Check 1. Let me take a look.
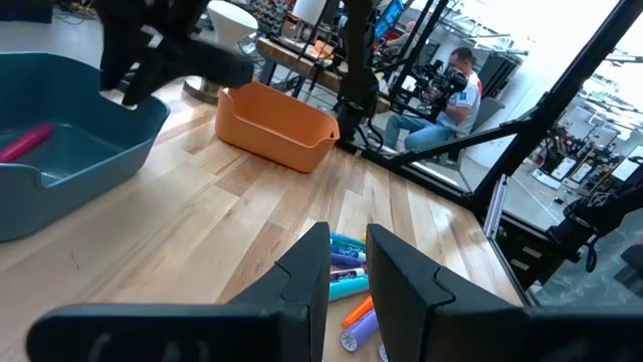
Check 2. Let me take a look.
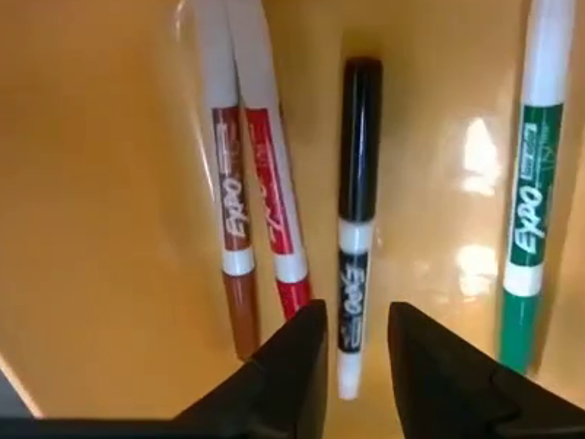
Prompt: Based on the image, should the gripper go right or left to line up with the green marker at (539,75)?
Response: right

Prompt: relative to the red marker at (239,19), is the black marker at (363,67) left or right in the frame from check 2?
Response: right

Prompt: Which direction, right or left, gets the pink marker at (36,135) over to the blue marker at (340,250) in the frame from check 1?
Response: right

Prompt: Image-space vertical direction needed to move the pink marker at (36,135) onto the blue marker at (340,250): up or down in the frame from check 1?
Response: down

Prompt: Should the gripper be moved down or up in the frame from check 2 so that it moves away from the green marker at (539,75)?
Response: down

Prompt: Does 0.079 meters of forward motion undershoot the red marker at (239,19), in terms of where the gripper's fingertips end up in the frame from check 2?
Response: no

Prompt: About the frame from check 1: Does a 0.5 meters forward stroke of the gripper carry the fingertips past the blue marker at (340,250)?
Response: yes

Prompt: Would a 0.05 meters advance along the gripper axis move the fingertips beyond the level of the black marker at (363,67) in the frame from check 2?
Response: yes

